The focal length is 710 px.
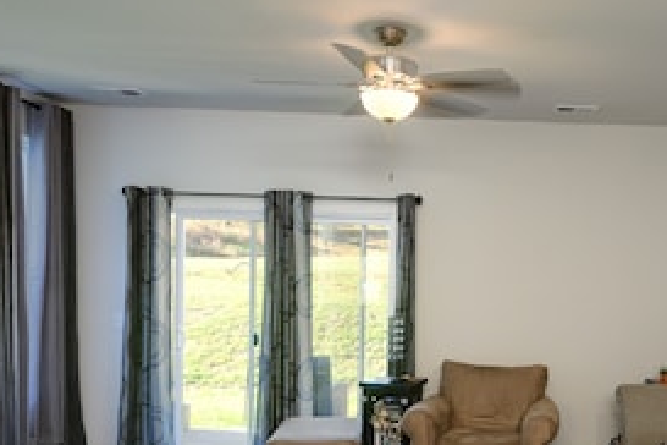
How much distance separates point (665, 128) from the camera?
206 inches

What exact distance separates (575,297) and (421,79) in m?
2.65

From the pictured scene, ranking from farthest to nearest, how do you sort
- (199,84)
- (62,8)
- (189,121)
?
(189,121) > (199,84) > (62,8)

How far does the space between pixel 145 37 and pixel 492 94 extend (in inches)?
78.9

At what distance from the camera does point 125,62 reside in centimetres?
440

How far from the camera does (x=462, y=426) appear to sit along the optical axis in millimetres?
4831

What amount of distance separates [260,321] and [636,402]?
9.29 ft

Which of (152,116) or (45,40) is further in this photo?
(152,116)

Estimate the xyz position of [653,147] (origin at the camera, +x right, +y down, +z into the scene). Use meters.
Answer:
(2.50, -0.59, 5.24)

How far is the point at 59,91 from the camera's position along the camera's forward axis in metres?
5.29

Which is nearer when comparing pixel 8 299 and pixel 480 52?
pixel 480 52

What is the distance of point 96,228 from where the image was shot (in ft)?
18.8

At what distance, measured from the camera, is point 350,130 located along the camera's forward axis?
558cm

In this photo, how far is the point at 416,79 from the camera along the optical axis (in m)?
3.29

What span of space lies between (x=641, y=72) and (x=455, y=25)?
1.26 metres

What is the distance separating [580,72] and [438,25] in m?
1.07

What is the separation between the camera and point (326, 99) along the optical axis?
5.04m

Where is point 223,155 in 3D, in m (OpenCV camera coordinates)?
(-0.76, -0.48, 5.67)

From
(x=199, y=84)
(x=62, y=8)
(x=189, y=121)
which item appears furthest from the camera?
(x=189, y=121)

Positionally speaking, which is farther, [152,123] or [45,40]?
[152,123]

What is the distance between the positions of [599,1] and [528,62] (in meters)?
0.92

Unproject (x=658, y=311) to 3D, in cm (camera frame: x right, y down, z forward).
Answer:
(254, 69, 513)

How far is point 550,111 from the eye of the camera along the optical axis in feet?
16.2
